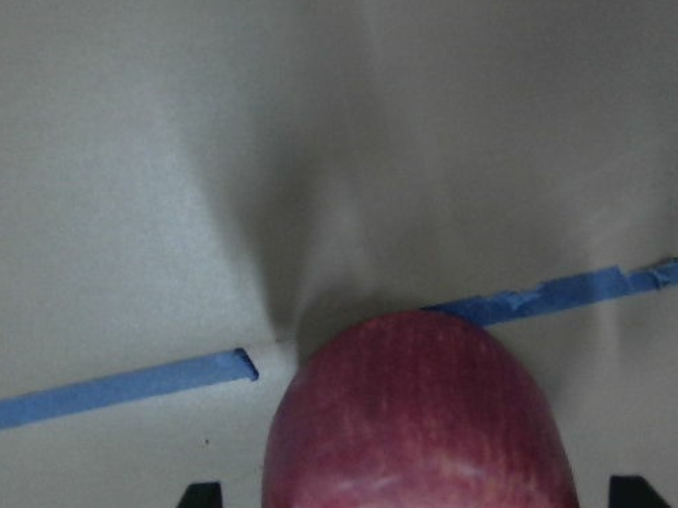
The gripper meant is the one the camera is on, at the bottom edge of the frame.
the apple at [418, 470] from gripper fingertips:
4.8 cm
